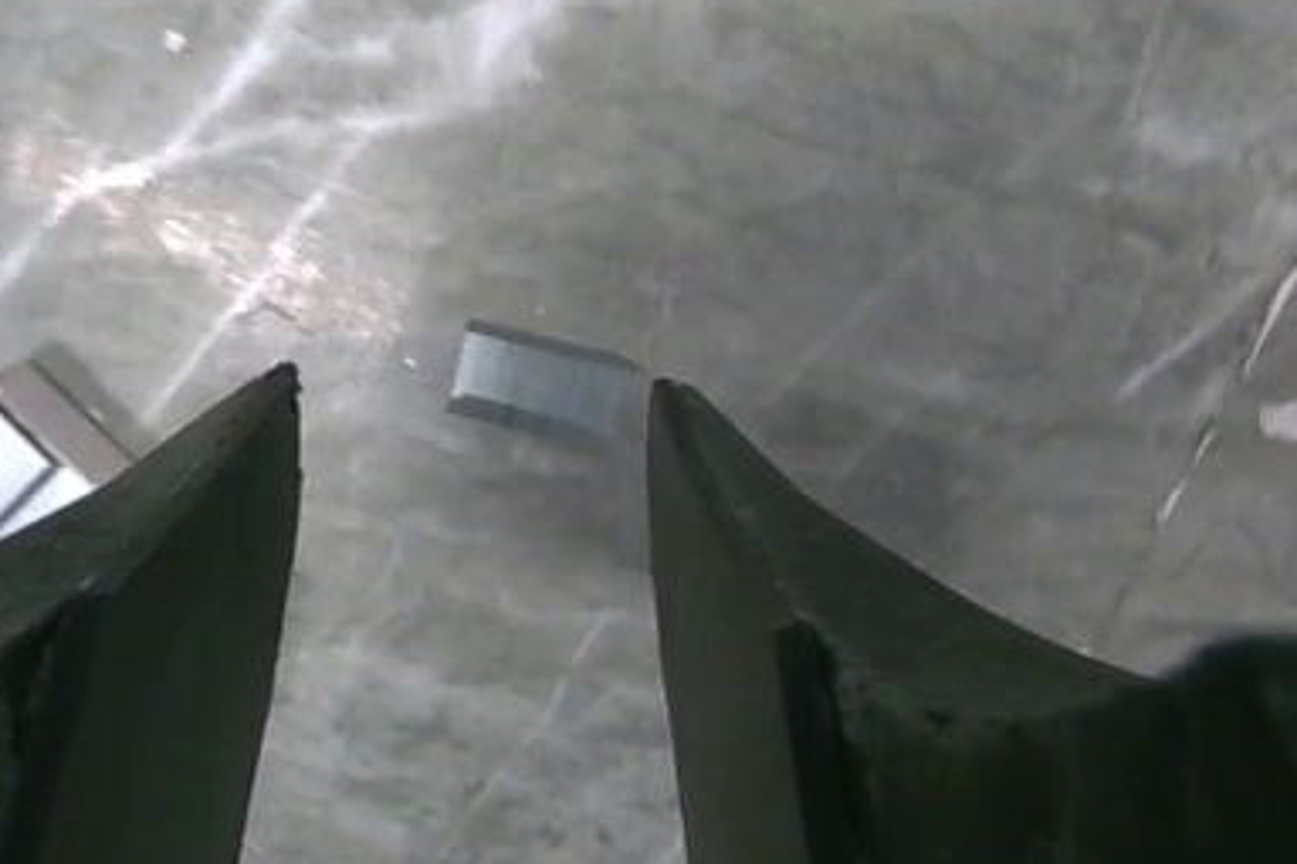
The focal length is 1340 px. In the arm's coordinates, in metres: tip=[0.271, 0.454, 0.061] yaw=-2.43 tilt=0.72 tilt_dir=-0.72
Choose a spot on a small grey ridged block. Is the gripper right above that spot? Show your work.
Small grey ridged block: at (533, 384)
Going straight down, the gripper lands at: (520, 320)
Gap right in the picture ≈ 0.002 m
Gap up in the picture ≈ -0.010 m
Picture right, in the arm's axes = (cos(yaw), sin(yaw)) = (cos(-2.43), sin(-2.43)) = (-0.757, -0.653)
Picture up, in the arm's axes = (-sin(yaw), cos(yaw)) = (0.653, -0.757)
Move = gap right × picture right + gap up × picture up = 0.002 × (-0.757, -0.653) + (-0.010) × (0.653, -0.757) = (-0.008, 0.006) m
New position = tip + move = (0.271, 0.454) + (-0.008, 0.006) = (0.263, 0.460) m
Distance to move = √((-0.008)² + 0.006²) = 0.010 m
Lined up (within 0.02 m)? 0.010 < 0.02, so yes
